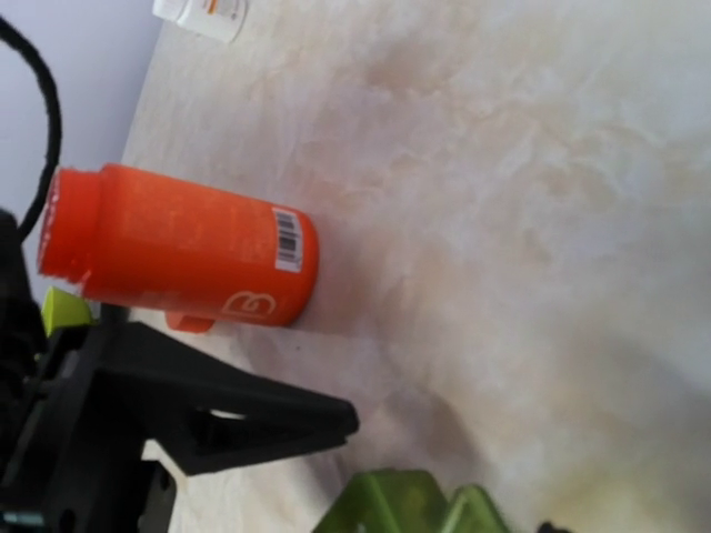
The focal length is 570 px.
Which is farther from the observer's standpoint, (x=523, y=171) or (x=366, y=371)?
(x=366, y=371)

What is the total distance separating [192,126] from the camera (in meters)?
0.420

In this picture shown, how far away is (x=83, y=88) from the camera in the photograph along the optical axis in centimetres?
64.6

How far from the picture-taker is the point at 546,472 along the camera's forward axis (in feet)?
0.416

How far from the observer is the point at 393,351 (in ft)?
0.595

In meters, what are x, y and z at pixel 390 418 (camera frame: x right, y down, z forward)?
(0.013, 0.048, 0.177)

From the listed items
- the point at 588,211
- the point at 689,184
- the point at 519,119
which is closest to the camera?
the point at 689,184

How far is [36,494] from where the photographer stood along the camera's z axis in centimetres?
13.2

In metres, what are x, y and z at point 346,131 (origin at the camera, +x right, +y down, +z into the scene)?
(-0.002, -0.056, 0.229)

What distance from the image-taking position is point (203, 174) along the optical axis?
37.4 cm

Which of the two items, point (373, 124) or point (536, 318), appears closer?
point (536, 318)

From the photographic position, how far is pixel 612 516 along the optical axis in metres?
0.110

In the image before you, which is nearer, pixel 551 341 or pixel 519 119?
pixel 551 341

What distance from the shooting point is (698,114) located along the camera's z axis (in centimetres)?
10.9

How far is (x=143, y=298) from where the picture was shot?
7.88 inches

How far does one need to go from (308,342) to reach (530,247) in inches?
4.32

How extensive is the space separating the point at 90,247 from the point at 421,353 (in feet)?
0.377

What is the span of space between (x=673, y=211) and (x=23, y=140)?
0.719 metres

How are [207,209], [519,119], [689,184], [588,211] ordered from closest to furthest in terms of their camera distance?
1. [689,184]
2. [588,211]
3. [519,119]
4. [207,209]

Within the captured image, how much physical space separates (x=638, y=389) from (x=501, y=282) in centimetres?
4.8

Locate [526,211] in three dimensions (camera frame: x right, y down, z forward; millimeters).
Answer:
(47, -15, 146)

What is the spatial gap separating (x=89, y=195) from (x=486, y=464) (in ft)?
0.498

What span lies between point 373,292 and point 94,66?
0.611 metres
